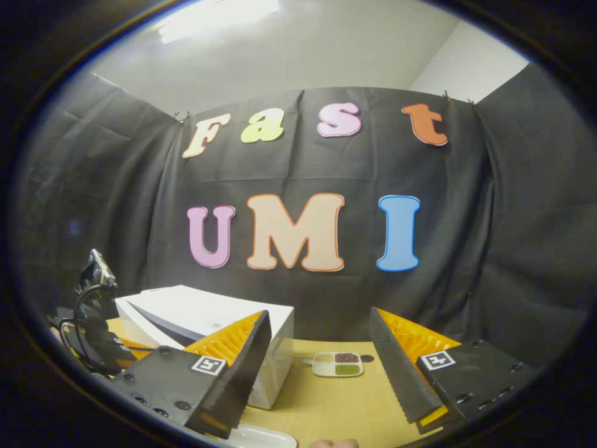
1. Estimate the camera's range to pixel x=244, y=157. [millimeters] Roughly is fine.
Roughly 836 millimeters.
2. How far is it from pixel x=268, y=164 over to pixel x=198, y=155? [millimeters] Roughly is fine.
Roughly 437 millimeters.
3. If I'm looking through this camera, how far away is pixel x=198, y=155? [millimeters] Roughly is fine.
Roughly 908 millimeters.
